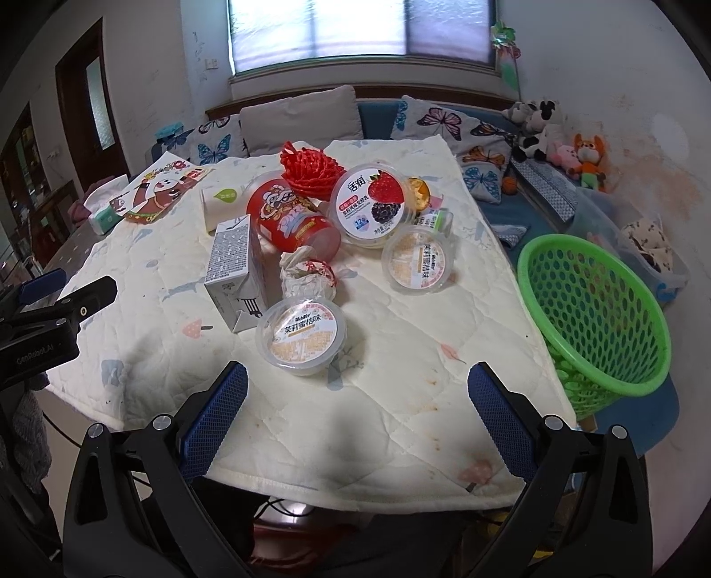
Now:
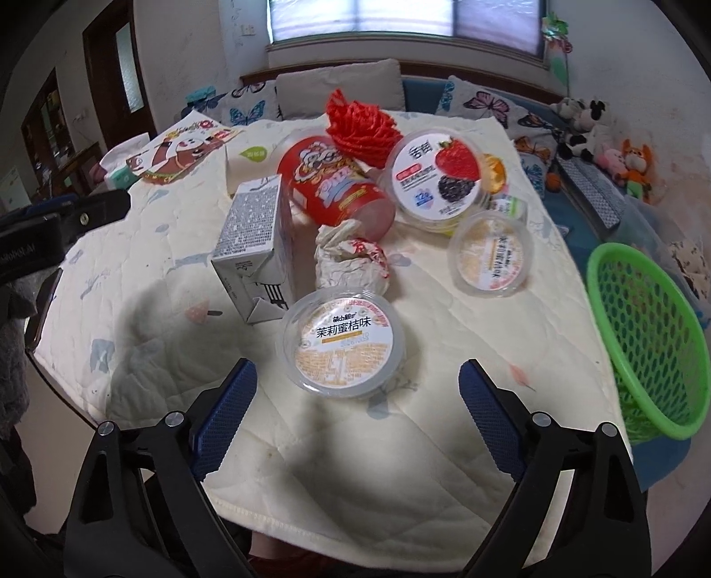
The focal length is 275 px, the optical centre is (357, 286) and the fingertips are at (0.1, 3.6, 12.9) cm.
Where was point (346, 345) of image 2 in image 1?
[305, 335]
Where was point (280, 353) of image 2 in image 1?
[259, 347]
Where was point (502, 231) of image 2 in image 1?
[426, 241]
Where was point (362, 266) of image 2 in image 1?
[314, 280]
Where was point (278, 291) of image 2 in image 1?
[255, 303]
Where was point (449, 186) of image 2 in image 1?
[380, 210]
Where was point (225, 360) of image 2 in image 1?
[219, 362]
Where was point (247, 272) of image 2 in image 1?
[231, 291]
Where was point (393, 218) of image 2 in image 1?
[340, 241]
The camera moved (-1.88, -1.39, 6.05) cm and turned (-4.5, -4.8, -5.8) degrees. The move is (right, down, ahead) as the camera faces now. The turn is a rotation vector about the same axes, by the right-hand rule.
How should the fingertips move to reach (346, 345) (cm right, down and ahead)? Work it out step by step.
Same point in image 1: (305, 335)
Lens distortion: small
With the camera's turn undone = (305, 335) rotated by (4.5, 4.8, 5.8) degrees = (325, 308)
Parallax in y = 308 − 345 = -37 px
Pixels from centre = 308 − 286 = 22 px
Depth = (focal length × move down − pixels from centre × move ahead) / parallax = (275 × (-1.39) − 22 × 6.05) / (-37) = (-382.25 − 133.1) / (-37) = -515.35 / (-37) = 13.9 cm
Right of the camera = (x − centre x) × depth / focal length = (346 − 357) × 13.9 / 275 = -0.6 cm
Down from the camera = (y − centre y) × depth / focal length = (345 − 286) × 13.9 / 275 = 3.0 cm
Offset = (right, down, depth) − fingertips = (-0.6, 3.0, 13.9) − (0.1, 3.6, 12.9) = (-0.7, -0.6, 1.0) cm
If I closed now, would that point be between the fingertips? maybe
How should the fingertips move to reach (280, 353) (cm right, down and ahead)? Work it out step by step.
Same point in image 1: (259, 347)
Lens distortion: small
With the camera's turn undone = (259, 347) rotated by (4.5, 4.8, 5.8) degrees = (281, 315)
Parallax in y = 315 − 353 = -38 px
Pixels from centre = 315 − 286 = 29 px
Depth = (focal length × move down − pixels from centre × move ahead) / parallax = (275 × (-1.39) − 29 × 6.05) / (-38) = (-382.25 − 175.45) / (-38) = -557.7 / (-38) = 14.7 cm
Right of the camera ≈ -4.3 cm
Down from the camera ≈ 3.8 cm
Offset = (right, down, depth) − fingertips = (-4.3, 3.8, 14.7) − (0.1, 3.6, 12.9) = (-4.4, 0.2, 1.8) cm
If I closed now, would that point be between the fingertips? no
